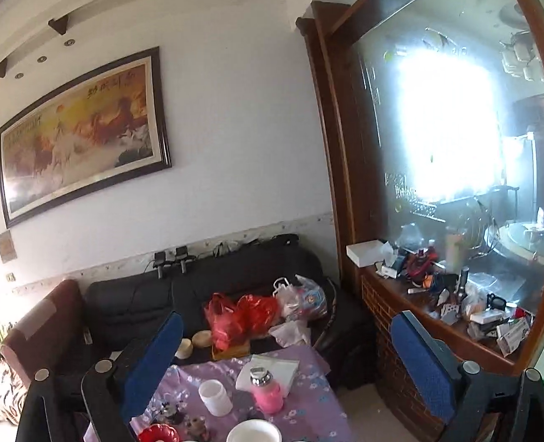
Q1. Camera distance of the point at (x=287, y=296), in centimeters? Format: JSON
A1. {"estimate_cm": 152}

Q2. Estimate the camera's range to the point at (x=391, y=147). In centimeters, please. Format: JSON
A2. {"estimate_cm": 125}

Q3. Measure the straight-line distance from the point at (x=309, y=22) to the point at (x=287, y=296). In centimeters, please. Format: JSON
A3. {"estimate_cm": 192}

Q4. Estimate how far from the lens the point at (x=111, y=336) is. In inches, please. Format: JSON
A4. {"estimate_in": 59}

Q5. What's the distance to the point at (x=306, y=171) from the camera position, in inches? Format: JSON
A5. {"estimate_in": 78}

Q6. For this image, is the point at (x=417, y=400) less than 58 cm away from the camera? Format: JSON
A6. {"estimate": false}

